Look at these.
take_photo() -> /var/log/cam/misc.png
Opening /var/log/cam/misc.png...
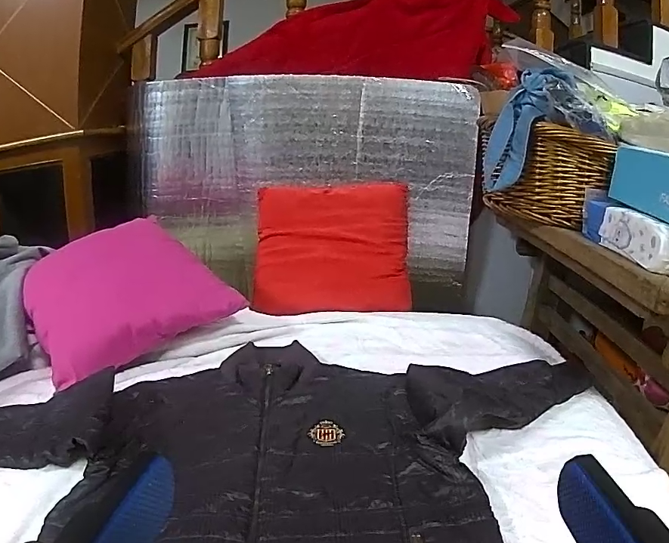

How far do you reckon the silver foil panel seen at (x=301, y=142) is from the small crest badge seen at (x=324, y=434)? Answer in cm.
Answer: 89.4
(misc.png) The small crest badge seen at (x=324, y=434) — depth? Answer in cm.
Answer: 60.4
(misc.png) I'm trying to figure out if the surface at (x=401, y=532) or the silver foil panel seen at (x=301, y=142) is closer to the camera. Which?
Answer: surface at (x=401, y=532)
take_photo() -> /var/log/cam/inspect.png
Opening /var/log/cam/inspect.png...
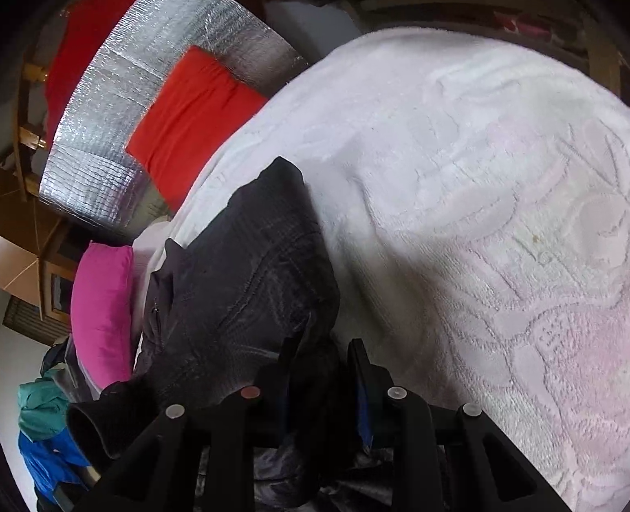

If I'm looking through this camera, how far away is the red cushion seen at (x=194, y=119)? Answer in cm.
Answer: 53.5
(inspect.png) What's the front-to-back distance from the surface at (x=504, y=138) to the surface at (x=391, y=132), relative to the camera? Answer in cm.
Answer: 6.4
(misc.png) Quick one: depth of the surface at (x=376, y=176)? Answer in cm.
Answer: 130.2
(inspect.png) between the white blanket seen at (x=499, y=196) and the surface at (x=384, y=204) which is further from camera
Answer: surface at (x=384, y=204)
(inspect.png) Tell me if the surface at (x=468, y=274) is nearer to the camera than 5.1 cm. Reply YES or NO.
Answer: NO
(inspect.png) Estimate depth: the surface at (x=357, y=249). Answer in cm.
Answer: 15.3
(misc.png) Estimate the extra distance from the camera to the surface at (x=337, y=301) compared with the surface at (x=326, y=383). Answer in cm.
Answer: 39.2
